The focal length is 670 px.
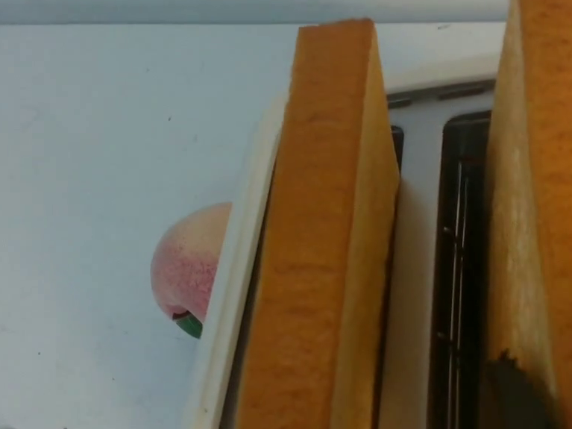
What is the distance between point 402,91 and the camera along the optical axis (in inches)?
8.34

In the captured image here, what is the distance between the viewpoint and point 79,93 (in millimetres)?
616

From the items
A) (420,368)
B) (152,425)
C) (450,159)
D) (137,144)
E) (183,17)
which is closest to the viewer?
(420,368)

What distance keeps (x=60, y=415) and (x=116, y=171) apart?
19.2cm

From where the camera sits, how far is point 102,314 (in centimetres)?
45.9

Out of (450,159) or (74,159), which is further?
(74,159)

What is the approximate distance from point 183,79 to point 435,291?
16.68 inches

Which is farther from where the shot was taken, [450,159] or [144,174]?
[144,174]

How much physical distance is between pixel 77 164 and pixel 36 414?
209mm

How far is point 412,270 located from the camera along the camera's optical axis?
0.183 m

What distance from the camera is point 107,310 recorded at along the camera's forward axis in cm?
46.0

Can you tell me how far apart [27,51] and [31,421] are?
40.8cm

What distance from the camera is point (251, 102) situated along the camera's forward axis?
1.676 ft

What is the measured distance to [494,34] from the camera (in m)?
0.446

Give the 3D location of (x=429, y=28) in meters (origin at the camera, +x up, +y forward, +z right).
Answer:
(0.128, 0.473, 0.099)

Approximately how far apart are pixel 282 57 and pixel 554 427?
0.460 metres

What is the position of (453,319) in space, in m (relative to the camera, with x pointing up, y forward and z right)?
(-0.028, 0.174, 0.044)

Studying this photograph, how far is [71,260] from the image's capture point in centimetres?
50.2

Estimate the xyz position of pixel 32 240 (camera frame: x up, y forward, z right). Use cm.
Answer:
(-2.1, 53.3, -19.6)

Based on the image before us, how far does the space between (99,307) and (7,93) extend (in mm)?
307

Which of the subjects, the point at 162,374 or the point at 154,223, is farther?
the point at 154,223

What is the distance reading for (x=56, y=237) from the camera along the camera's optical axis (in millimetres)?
523

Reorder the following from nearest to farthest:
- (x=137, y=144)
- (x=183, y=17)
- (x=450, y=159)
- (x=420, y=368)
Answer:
(x=420, y=368), (x=450, y=159), (x=137, y=144), (x=183, y=17)
